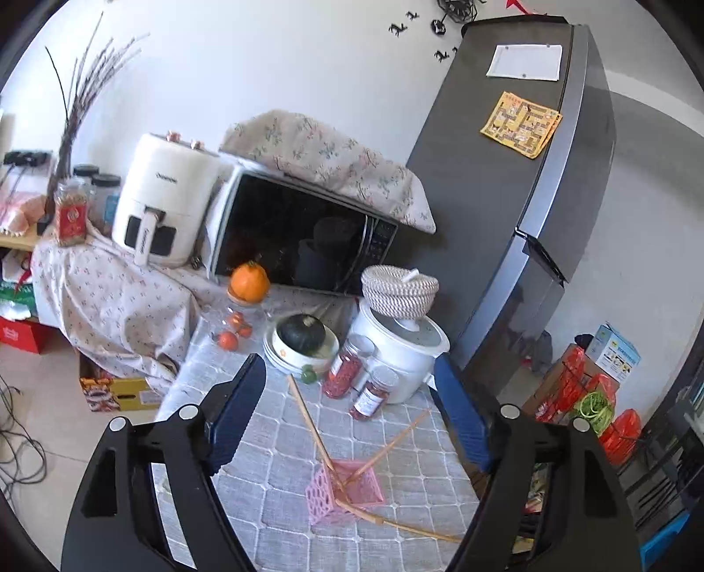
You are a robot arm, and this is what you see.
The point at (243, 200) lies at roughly 20.2 in from the camera.
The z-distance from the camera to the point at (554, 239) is 26.0 in.
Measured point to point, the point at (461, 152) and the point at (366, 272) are 22.8 in apart.
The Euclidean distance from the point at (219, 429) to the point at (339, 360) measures 19.0 in.
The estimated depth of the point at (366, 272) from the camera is 24.2 in.
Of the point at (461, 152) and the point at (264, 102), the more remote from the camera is the point at (461, 152).
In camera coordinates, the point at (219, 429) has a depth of 2.6 in.
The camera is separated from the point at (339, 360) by 21.1 in.
